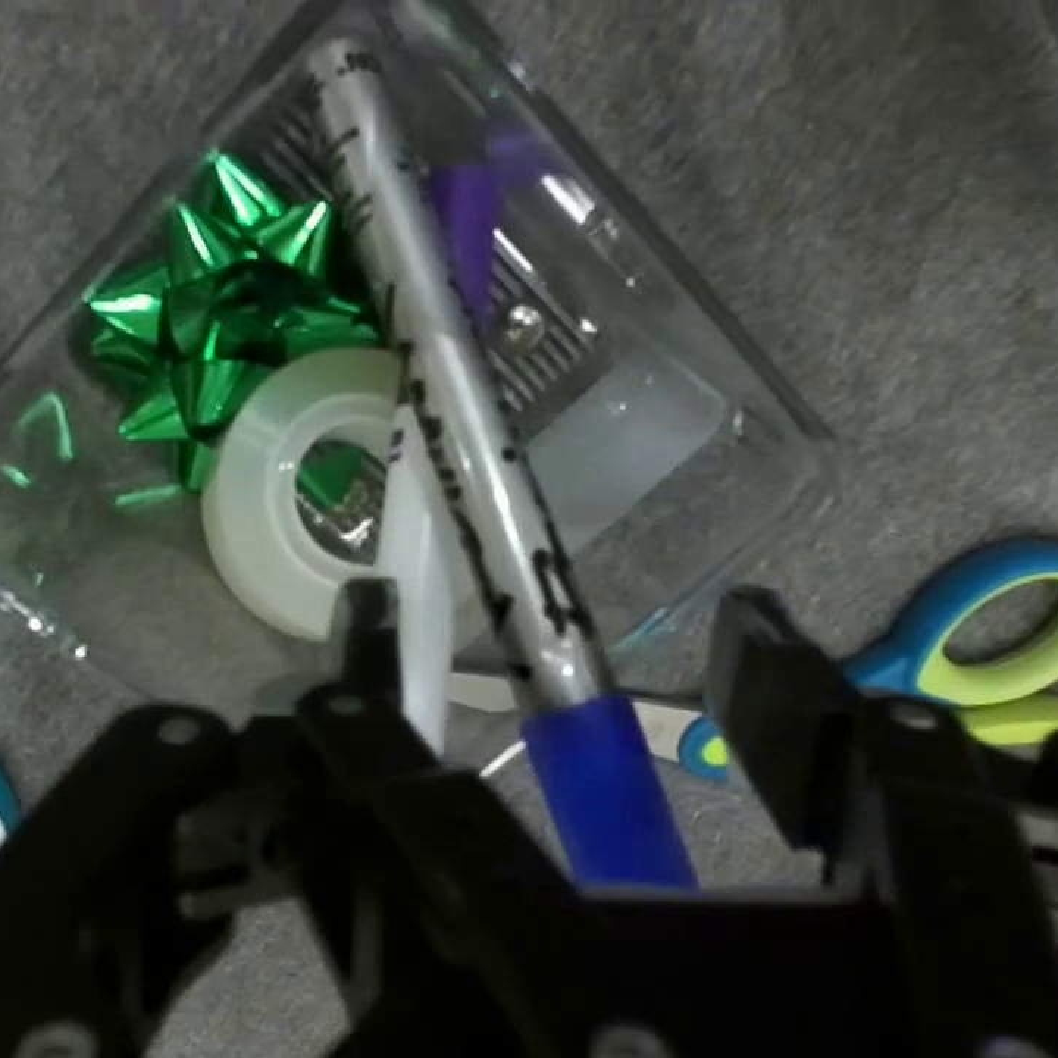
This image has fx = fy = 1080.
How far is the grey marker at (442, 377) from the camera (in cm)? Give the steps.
Physical size ≈ 1.3 cm
Edges: (408, 390), (485, 361)
Size in the image = √((485 - 408)² + (390 - 361)²) = 82 px
Distance from the camera = focal length · physical size / size in the image = 1080 · 1.3 / 82 = 17.1 cm
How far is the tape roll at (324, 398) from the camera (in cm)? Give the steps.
Physical size ≈ 5.2 cm
Edges: (274, 627), (313, 355)
Size in the image = √((313 - 274)² + (627 - 355)²) = 275 px
Distance from the camera = focal length · physical size / size in the image = 1080 · 5.2 / 275 = 20.4 cm
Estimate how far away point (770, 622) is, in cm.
15.3
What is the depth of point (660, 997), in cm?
7.6
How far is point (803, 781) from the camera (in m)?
0.136
